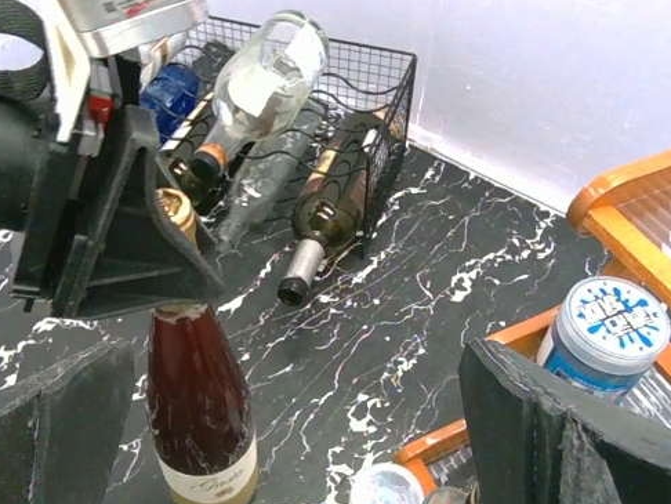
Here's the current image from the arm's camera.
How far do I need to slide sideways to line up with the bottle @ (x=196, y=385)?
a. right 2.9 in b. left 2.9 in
b. left 2.9 in
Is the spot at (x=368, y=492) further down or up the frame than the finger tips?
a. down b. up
a. down
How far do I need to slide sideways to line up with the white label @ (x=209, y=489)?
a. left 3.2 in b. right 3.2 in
a. left 3.2 in
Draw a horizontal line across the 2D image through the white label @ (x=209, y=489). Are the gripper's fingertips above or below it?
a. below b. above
b. above
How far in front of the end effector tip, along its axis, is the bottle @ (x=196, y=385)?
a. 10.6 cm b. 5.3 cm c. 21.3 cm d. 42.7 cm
a. 10.6 cm
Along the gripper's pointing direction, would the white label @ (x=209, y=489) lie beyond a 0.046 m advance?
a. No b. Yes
b. Yes
